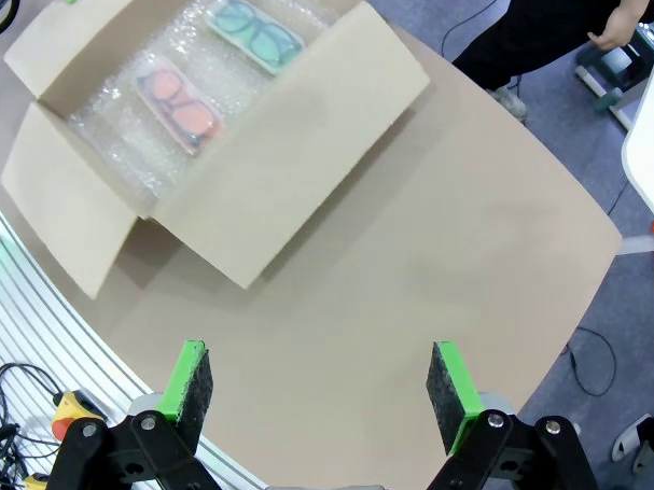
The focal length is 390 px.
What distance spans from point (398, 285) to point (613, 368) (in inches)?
61.85

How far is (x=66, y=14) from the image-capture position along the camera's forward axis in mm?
372

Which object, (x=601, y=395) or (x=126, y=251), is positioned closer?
(x=126, y=251)

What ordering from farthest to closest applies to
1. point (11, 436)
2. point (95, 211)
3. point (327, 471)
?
point (11, 436) → point (327, 471) → point (95, 211)

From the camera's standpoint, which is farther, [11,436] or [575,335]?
[575,335]

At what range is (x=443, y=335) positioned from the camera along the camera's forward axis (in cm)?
46.1

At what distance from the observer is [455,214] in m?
0.477

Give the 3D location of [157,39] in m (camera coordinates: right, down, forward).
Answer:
(-0.231, -0.284, 0.447)

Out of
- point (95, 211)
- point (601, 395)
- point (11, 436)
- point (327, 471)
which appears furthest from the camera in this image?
point (601, 395)

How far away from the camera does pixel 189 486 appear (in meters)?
0.074

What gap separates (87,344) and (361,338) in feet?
1.586

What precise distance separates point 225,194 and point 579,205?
0.483 metres

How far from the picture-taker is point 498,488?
1.268 metres

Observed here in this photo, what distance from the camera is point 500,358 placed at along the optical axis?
46.1cm

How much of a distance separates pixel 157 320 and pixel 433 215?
0.371 metres

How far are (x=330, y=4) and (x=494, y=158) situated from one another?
30.6 centimetres

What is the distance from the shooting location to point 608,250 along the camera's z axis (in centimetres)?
48.2

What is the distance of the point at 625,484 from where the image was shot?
1.276 metres

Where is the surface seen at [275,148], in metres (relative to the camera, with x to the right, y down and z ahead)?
(-0.052, -0.097, 0.379)

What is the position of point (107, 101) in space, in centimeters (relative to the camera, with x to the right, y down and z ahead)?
(-29.8, -19.7, 44.6)

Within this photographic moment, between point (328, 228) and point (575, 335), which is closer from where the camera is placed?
point (328, 228)

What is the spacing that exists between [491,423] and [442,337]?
0.382m

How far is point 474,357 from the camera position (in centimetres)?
46.0
